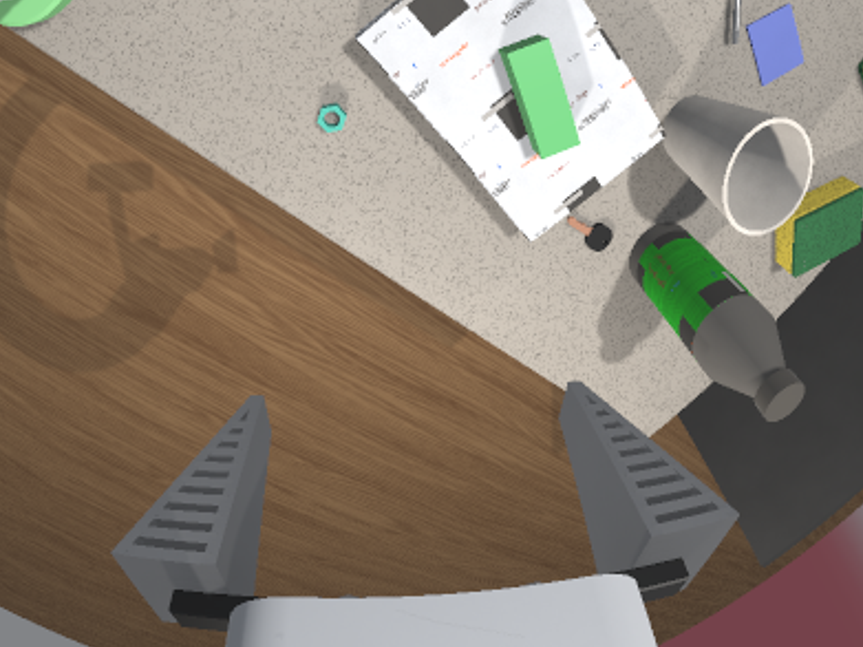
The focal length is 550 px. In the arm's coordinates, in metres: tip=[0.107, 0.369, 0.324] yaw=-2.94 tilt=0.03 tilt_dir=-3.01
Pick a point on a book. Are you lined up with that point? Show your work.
Book: at (475, 85)
Spot straight below the gripper: (378, 148)
Offset right in the image ≈ 0.056 m
Offset up in the image ≈ 0.046 m
Image right, in the arm's axes = (cos(yaw), sin(yaw)) = (cos(-2.94), sin(-2.94)) = (-0.980, -0.200)
Image up, in the arm's axes = (-sin(yaw), cos(yaw)) = (0.200, -0.980)
Move = offset right · image right + offset up · image up = 0.056 · (-0.980, -0.200) + 0.046 · (0.200, -0.980) = (-0.046, -0.056) m
Target = tip + move = (0.107, 0.369) + (-0.046, -0.056) = (0.061, 0.313) m
Length of the move = √((-0.046)² + (-0.056)²) = 0.072 m
Lined up (within 0.02 m)? 0.072 ≥ 0.02, so no
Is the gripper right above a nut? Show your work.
Nut: at (327, 109)
Spot straight below the gripper: (378, 148)
Offset right in the image ≈ -0.031 m
Offset up in the image ≈ 0.030 m
Image right, in the arm's axes = (cos(yaw), sin(yaw)) = (cos(-2.94), sin(-2.94)) = (-0.980, -0.200)
Image up, in the arm's axes = (-sin(yaw), cos(yaw)) = (0.200, -0.980)
Move = offset right · image right + offset up · image up = -0.031 · (-0.980, -0.200) + 0.030 · (0.200, -0.980) = (0.036, -0.023) m
Target = tip + move = (0.107, 0.369) + (0.036, -0.023) = (0.143, 0.346) m
Length of the move = √(0.036² + (-0.023)²) = 0.043 m
Lined up (within 0.02 m)? 0.043 ≥ 0.02, so no
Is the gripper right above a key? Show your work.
Key: at (592, 235)
Spot straight below the gripper: (378, 148)
Offset right in the image ≈ 0.155 m
Offset up in the image ≈ -0.069 m
Image right, in the arm's axes = (cos(yaw), sin(yaw)) = (cos(-2.94), sin(-2.94)) = (-0.980, -0.200)
Image up, in the arm's axes = (-sin(yaw), cos(yaw)) = (0.200, -0.980)
Move = offset right · image right + offset up · image up = 0.155 · (-0.980, -0.200) + (-0.069) · (0.200, -0.980) = (-0.166, 0.037) m
Target = tip + move = (0.107, 0.369) + (-0.166, 0.037) = (-0.059, 0.406) m
Length of the move = √((-0.166)² + 0.037²) = 0.170 m
Lined up (within 0.02 m)? 0.170 ≥ 0.02, so no
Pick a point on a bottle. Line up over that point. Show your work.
Bottle: at (716, 319)
Spot straight below the gripper: (378, 148)
Offset right in the image ≈ 0.199 m
Offset up in the image ≈ -0.073 m
Image right, in the arm's axes = (cos(yaw), sin(yaw)) = (cos(-2.94), sin(-2.94)) = (-0.980, -0.200)
Image up, in the arm's axes = (-sin(yaw), cos(yaw)) = (0.200, -0.980)
Move = offset right · image right + offset up · image up = 0.199 · (-0.980, -0.200) + (-0.073) · (0.200, -0.980) = (-0.210, 0.032) m
Target = tip + move = (0.107, 0.369) + (-0.210, 0.032) = (-0.103, 0.401) m
Length of the move = √((-0.210)² + 0.032²) = 0.212 m
Already lined up (within 0.02 m)? 0.212 ≥ 0.02, so no
